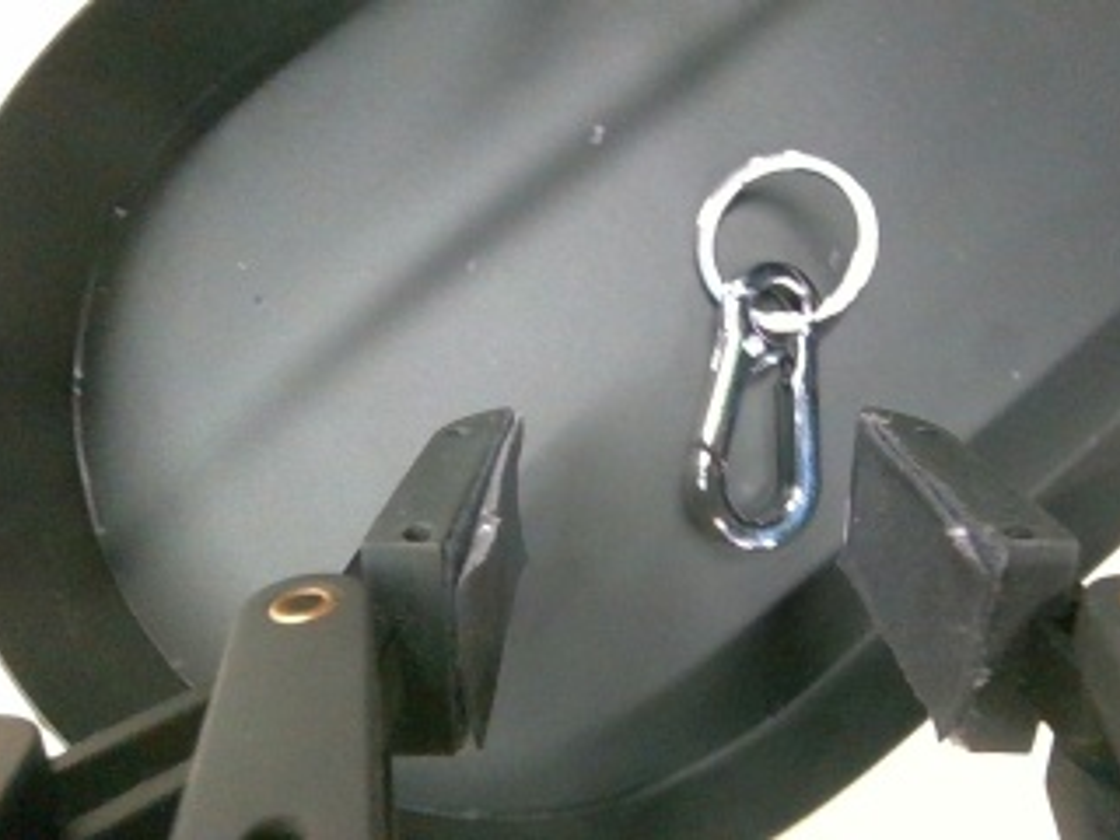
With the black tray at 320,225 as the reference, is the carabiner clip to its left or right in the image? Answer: right
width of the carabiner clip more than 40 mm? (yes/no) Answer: No
